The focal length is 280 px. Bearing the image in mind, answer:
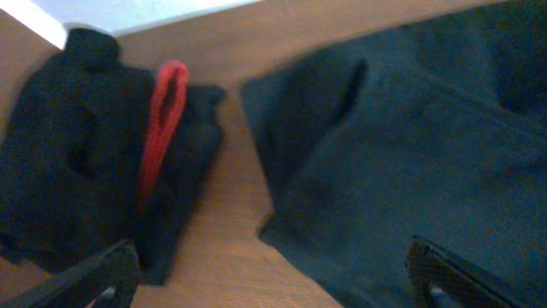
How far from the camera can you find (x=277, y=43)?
0.280 metres

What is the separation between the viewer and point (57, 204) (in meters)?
0.210

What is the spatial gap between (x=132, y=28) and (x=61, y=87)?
0.209m

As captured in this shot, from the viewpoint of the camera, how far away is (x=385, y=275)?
0.578 feet

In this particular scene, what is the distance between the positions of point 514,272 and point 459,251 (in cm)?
2.8

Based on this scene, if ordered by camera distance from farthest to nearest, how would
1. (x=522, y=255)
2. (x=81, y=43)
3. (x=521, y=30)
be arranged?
(x=81, y=43)
(x=521, y=30)
(x=522, y=255)

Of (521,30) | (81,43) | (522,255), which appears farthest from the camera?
(81,43)

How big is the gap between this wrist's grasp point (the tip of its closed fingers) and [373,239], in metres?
0.115

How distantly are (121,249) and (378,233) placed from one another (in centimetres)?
15.6

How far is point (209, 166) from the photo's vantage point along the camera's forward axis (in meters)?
0.249

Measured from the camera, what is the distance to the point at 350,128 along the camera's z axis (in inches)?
8.40

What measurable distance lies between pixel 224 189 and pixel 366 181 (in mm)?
119

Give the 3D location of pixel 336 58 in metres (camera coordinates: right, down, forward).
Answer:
(0.054, -0.083, 0.241)

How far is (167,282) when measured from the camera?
0.232m

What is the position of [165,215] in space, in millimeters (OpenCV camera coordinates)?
(-90, 50, 229)

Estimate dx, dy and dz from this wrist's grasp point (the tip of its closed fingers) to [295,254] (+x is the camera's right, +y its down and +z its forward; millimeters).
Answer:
(16, 37, 102)

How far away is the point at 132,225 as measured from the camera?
0.719ft

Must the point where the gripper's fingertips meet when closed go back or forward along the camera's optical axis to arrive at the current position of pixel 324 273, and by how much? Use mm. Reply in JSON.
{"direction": "forward", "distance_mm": 92}

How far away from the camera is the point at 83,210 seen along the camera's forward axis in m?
0.209

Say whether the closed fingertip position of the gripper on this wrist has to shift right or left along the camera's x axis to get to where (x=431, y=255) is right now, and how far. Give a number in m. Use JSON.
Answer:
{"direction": "right", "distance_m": 0.048}

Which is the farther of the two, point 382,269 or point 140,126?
point 140,126

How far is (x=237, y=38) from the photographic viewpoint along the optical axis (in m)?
0.303

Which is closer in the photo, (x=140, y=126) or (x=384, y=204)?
(x=384, y=204)

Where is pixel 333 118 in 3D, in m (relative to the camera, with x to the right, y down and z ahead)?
(0.048, -0.029, 0.222)

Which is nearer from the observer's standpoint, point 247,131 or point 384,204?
point 384,204

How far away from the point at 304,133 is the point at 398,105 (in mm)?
74
